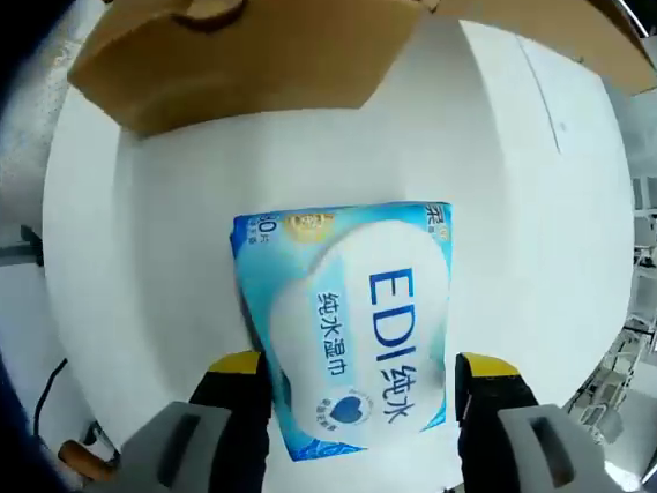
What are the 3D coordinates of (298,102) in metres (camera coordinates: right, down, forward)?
(-0.021, -0.089, 0.132)

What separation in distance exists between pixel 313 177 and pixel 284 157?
0.075 ft

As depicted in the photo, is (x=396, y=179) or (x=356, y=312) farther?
(x=396, y=179)

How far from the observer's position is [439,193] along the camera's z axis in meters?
0.163

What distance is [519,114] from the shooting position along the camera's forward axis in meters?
0.174

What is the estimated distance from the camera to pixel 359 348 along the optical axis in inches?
3.65

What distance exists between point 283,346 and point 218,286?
75mm

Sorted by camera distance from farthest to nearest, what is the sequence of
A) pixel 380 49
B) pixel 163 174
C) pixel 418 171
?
pixel 418 171 → pixel 163 174 → pixel 380 49

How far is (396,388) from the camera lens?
0.096 m

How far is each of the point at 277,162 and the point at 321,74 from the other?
6.1cm

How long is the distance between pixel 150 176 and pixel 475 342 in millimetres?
285

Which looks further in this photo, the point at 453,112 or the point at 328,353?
the point at 453,112

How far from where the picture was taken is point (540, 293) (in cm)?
18.8

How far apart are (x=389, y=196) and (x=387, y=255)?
7.6 centimetres

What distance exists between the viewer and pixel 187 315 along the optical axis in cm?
13.8

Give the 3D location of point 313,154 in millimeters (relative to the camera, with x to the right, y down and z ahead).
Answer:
(-10, -59, 148)

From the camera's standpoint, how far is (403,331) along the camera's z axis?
0.314ft

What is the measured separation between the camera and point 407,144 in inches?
6.20

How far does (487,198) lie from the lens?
17.0 cm

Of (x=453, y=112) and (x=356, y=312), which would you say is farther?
(x=453, y=112)

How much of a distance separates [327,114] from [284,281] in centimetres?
11.7

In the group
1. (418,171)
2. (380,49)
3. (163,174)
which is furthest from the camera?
(418,171)

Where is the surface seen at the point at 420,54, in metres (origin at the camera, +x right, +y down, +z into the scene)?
(0.076, -0.171, 0.155)
